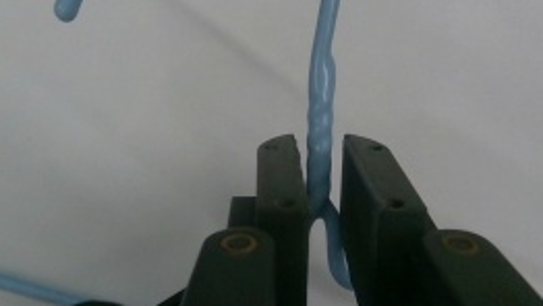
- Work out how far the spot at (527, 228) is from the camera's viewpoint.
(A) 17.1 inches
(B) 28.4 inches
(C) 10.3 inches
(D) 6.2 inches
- (D) 6.2 inches
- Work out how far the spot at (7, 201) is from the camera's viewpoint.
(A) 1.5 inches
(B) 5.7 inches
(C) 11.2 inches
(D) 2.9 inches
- (B) 5.7 inches
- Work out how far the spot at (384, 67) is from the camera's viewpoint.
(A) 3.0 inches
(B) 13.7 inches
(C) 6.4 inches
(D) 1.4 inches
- (C) 6.4 inches
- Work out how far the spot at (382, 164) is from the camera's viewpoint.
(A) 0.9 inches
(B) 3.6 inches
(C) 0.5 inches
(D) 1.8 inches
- (B) 3.6 inches
